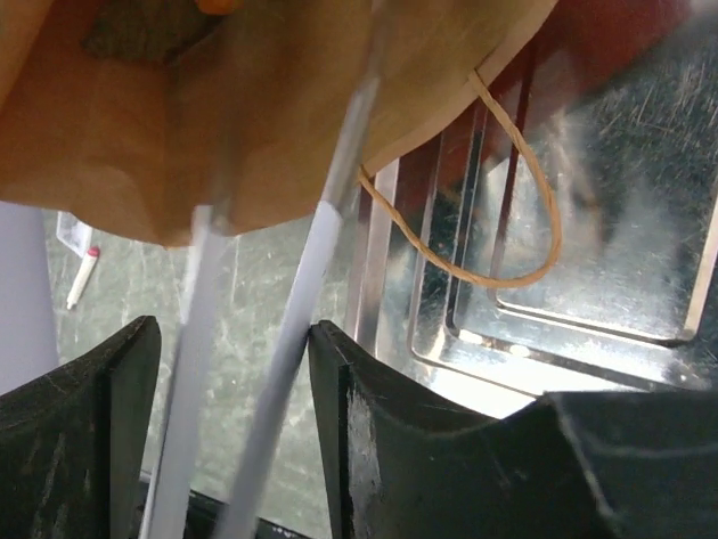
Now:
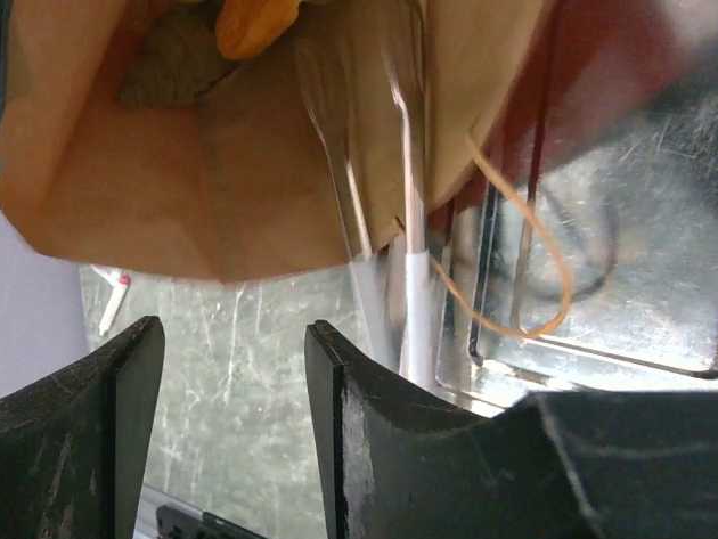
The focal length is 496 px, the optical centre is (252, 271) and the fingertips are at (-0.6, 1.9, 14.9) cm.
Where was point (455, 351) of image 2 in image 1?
[431, 322]
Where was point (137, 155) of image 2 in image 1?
[98, 106]
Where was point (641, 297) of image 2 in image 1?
[614, 269]
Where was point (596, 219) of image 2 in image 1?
[574, 191]
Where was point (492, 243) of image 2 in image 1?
[472, 215]
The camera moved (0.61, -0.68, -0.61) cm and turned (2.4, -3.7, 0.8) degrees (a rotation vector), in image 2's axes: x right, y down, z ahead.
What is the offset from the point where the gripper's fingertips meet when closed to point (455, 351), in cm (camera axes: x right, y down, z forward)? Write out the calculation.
Same point in image 1: (431, 322)
Lens distortion: small
With the camera's turn undone = (431, 322) rotated by (-2.4, 3.7, -0.8) degrees = (470, 342)
Parallax in x = 470 - 455 = 15 px
Pixels from centre = 470 - 252 = 218 px
Depth = (focal length * move right - pixels from centre * move ahead) / parallax = (496 * 0.61 - 218 * (-0.61)) / 15 = (302.56 - (-132.98)) / 15 = 435.54 / 15 = 29.0 cm
Right of the camera = (x - centre x) * depth / focal length = (455 - 252) * 29.0 / 496 = 11.9 cm
Down from the camera = (y - centre y) * depth / focal length = (351 - 271) * 29.0 / 496 = 4.7 cm
Offset = (right, down, depth) - fingertips = (11.9, 4.7, 29.0) - (-0.6, 1.9, 14.9) = (12.5, 2.8, 14.1) cm
Between the fingers? no
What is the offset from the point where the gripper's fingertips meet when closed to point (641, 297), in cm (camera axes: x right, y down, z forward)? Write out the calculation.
Same point in image 1: (614, 269)
Lens distortion: small
With the camera's turn undone = (614, 269) rotated by (-2.4, 3.7, -0.8) degrees = (666, 285)
Parallax in x = 666 - 641 = 25 px
Pixels from centre = 666 - 252 = 414 px
Depth = (focal length * move right - pixels from centre * move ahead) / parallax = (496 * 0.61 - 414 * (-0.61)) / 25 = (302.56 - (-252.54)) / 25 = 555.1 / 25 = 22.2 cm
Right of the camera ~ 17.6 cm
Down from the camera ~ 1.2 cm
Offset = (right, down, depth) - fingertips = (17.6, 1.2, 22.2) - (-0.6, 1.9, 14.9) = (18.2, -0.7, 7.3) cm
Between the fingers? no
